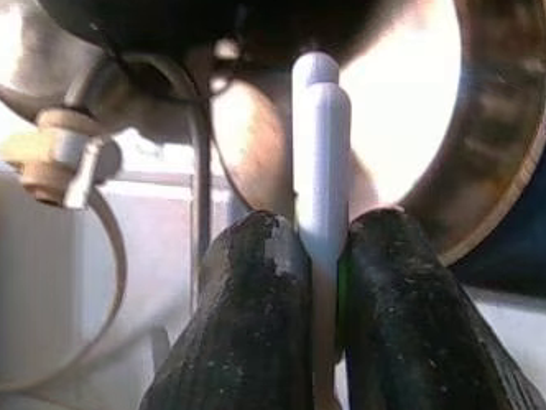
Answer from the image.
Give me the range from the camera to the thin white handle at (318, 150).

Approximately 3.6 inches.

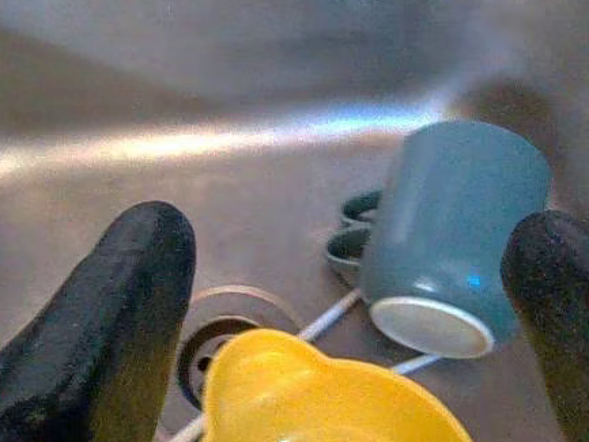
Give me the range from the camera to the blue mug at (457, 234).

Approximately 9.0 inches.

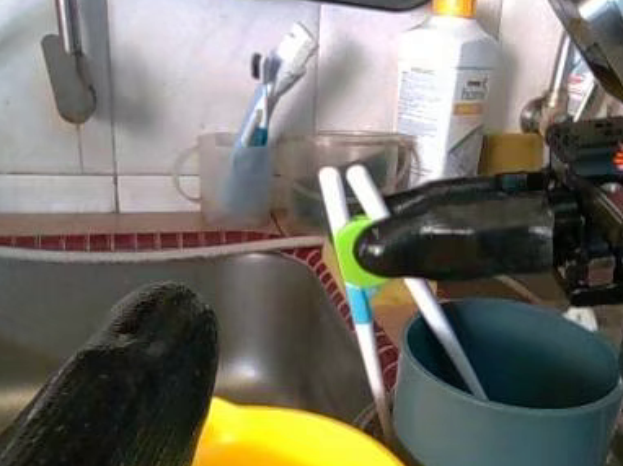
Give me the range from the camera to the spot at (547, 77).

Approximately 28.1 inches.

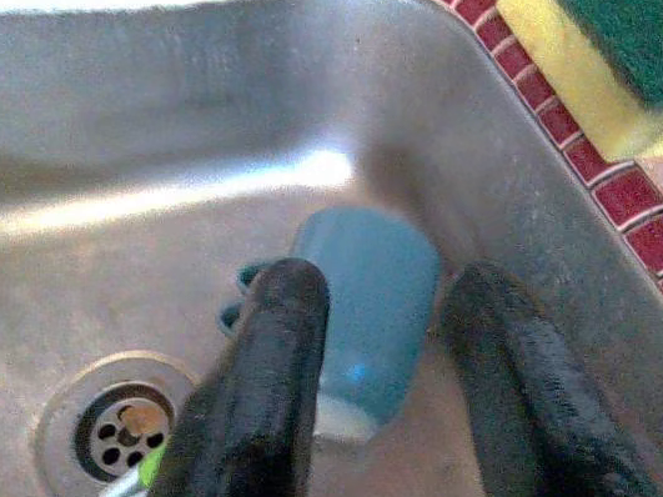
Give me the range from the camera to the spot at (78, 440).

Approximately 10.6 inches.

